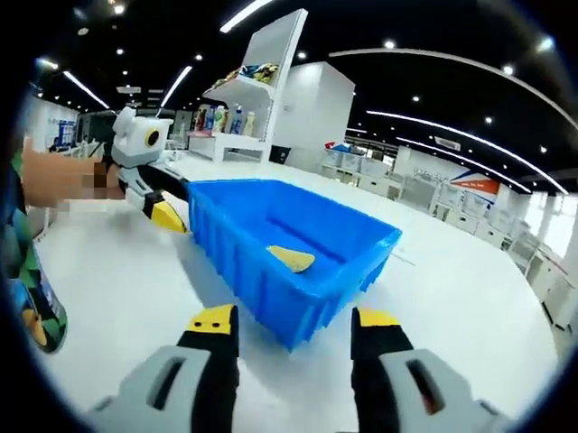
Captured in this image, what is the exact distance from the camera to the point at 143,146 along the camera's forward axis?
0.580 feet

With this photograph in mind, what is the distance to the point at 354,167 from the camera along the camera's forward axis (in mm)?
2432

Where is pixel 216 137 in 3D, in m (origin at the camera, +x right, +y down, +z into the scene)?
(-0.454, -0.439, 0.916)

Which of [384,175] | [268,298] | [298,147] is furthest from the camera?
[298,147]

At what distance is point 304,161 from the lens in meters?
2.73

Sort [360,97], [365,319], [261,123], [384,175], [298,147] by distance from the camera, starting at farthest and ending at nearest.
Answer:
[360,97], [298,147], [384,175], [261,123], [365,319]

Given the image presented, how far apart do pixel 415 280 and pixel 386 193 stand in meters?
2.11

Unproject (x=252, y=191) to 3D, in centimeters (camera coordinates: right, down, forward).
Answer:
(-7.2, -4.0, 29.0)

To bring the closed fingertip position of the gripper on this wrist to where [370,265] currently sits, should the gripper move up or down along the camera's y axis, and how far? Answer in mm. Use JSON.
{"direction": "up", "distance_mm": 23}

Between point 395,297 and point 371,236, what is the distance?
8.1 centimetres

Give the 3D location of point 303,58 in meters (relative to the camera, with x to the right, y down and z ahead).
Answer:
(0.092, -2.805, 2.491)

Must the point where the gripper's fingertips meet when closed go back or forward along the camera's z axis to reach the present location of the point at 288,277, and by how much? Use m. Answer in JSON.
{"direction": "back", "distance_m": 0.034}

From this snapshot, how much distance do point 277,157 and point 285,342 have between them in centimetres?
270.9

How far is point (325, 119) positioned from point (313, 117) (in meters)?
0.28

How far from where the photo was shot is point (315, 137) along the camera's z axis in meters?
2.76

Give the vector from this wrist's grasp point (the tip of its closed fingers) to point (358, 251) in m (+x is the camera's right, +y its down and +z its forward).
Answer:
(0.062, -0.014, 0.094)

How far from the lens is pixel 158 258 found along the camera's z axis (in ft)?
0.57

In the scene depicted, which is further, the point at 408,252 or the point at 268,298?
the point at 408,252

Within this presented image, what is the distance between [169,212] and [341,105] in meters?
3.55

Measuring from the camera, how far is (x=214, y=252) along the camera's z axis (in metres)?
0.17

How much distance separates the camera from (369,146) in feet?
17.00

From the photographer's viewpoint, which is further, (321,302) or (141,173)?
(141,173)

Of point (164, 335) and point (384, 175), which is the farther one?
point (384, 175)

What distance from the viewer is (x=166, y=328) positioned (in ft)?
0.33

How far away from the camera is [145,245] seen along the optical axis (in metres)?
0.18

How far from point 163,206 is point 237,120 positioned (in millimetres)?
1315

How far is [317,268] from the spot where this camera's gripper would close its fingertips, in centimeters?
9.4
